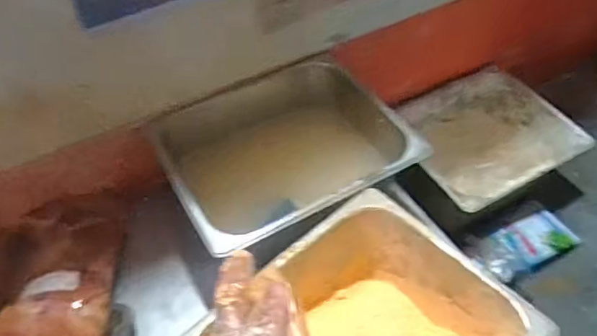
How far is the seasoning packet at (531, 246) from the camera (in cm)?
96.4
